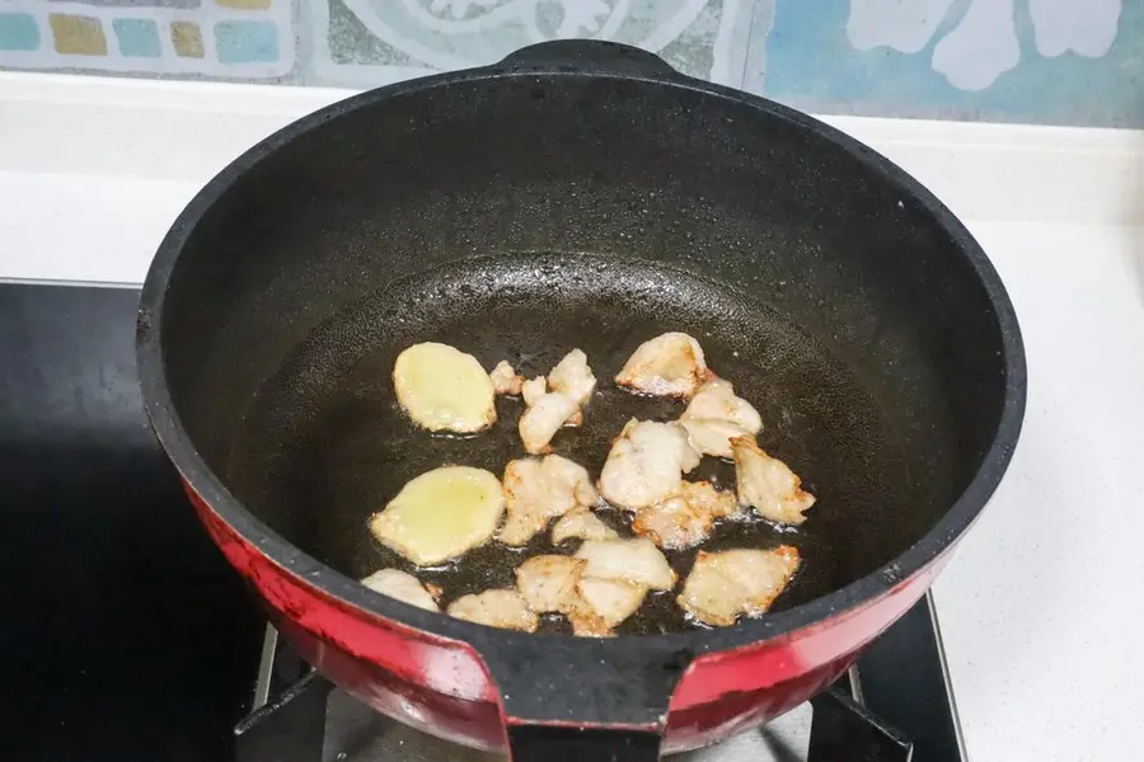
camera to the seared pork slice @ <736, 583> distance pls Maybe 594 mm.
Does the pale ginger slice @ <441, 514> lie beyond 400 mm of the camera? Reply YES or NO. YES.
Is the pan rim at less than 900 mm from the camera? Reply YES or NO. YES.
dist the pale ginger slice @ <441, 514> to the seared pork slice @ <736, 583>? Approximately 111 mm.
How far are the surface at <1059, 377> and the pan rim @ <498, 636> from each other? Around 372 mm.
Is the surface at <824, 202> less than 1000 mm away from where the picture was taken? Reply YES or NO. YES.
Give the depth of the surface at <484, 548> relative to the camera. Depth: 615 mm.
